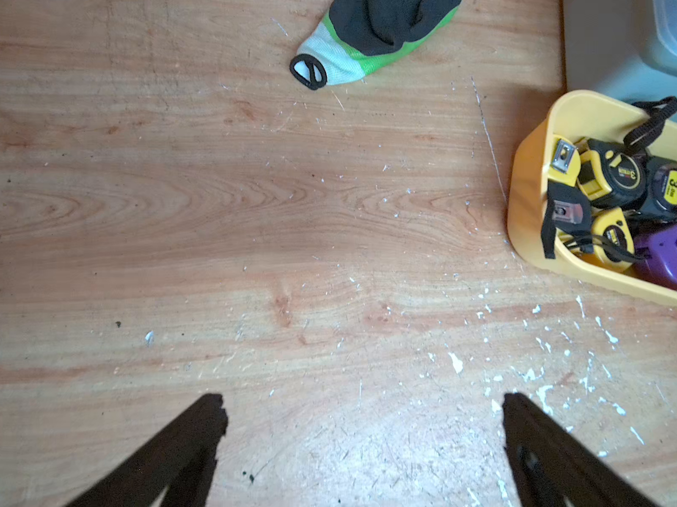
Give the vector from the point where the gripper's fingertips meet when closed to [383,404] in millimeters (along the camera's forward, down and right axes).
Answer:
(153, 75, 34)

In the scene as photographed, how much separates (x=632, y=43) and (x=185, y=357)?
1.550ft

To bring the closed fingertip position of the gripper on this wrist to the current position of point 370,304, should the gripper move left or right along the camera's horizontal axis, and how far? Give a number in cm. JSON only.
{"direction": "right", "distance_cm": 2.3}

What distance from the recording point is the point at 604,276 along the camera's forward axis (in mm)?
234

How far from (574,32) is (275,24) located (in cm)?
35.0

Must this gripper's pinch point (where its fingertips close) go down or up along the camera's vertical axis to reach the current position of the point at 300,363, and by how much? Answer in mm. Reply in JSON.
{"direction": "down", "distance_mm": 40}

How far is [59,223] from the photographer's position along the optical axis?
0.247 metres

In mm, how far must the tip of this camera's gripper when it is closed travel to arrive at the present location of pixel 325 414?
168

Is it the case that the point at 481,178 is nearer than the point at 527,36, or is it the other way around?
the point at 481,178

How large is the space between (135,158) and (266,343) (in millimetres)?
192

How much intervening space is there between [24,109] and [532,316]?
495 millimetres

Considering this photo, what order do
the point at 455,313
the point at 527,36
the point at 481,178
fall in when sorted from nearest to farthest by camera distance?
the point at 455,313
the point at 481,178
the point at 527,36

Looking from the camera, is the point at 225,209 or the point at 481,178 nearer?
the point at 225,209

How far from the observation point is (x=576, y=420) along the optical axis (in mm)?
263

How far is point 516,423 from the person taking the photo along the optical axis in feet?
0.263

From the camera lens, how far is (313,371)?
0.248 m

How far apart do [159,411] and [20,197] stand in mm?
199

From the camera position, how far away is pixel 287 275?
0.259 m

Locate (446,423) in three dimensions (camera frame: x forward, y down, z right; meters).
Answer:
(0.251, 0.143, 0.097)

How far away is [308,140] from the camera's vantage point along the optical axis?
0.922 ft

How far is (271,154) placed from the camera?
275 mm

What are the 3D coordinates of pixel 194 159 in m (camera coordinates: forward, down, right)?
(0.267, -0.081, -0.130)

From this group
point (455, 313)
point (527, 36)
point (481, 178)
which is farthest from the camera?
point (527, 36)

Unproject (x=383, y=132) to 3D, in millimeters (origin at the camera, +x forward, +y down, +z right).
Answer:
(290, -118, 47)

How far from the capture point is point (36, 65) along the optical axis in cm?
26.5

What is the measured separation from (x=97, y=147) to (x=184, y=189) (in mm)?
81

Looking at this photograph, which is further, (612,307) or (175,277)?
(612,307)
